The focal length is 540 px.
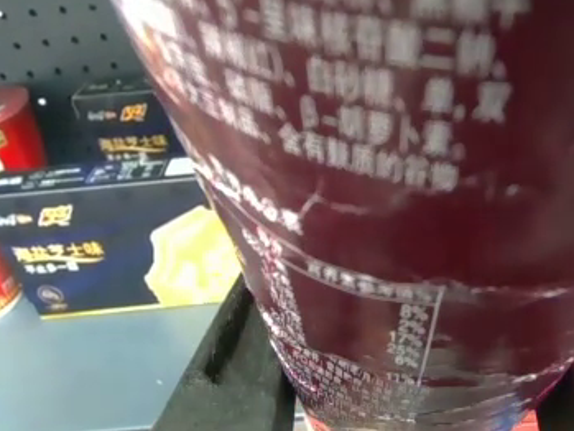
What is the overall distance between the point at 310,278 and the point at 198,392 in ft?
0.124

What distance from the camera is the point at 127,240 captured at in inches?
14.04

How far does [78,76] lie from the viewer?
1.618ft

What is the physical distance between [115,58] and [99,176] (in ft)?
0.571

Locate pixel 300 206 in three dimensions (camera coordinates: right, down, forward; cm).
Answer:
(0.1, -0.1, 4.6)

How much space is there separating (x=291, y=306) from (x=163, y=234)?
30.2 centimetres

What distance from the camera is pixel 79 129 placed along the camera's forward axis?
1.694 feet

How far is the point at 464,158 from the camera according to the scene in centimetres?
3.7

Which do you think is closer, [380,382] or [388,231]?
[388,231]

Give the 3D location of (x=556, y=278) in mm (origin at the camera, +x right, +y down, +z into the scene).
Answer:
(24, 6, 46)

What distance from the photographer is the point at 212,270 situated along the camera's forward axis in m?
0.369

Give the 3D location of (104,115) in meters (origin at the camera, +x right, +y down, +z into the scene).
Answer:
(-0.144, -0.079, 0.464)

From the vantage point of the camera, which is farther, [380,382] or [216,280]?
[216,280]

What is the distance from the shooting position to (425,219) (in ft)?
0.137

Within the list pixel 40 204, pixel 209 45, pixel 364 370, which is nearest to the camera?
pixel 209 45

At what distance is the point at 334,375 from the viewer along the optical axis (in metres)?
0.071

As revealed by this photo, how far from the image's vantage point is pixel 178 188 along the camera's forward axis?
33.3cm

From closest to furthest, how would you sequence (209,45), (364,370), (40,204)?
1. (209,45)
2. (364,370)
3. (40,204)

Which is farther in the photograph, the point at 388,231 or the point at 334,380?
the point at 334,380

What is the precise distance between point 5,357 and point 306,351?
14.48 inches

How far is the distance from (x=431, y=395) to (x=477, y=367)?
1.0 centimetres

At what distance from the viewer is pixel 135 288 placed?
14.97 inches

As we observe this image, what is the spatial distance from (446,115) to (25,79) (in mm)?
526
